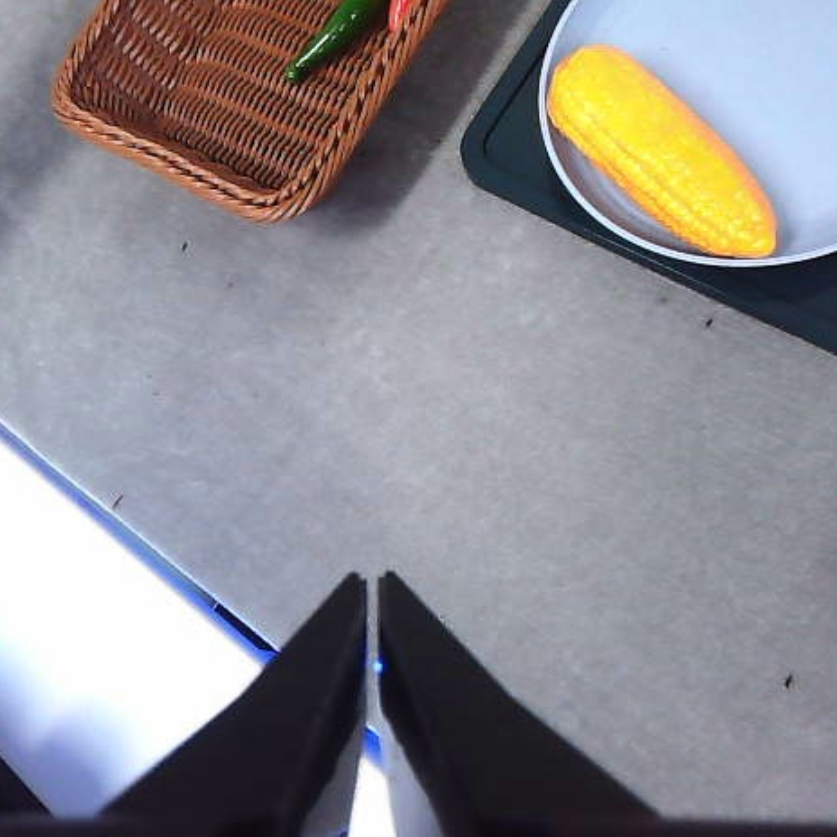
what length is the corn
around 0.134 m
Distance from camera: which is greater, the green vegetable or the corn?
the green vegetable
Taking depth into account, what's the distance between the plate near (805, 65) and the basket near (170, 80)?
around 0.363 m
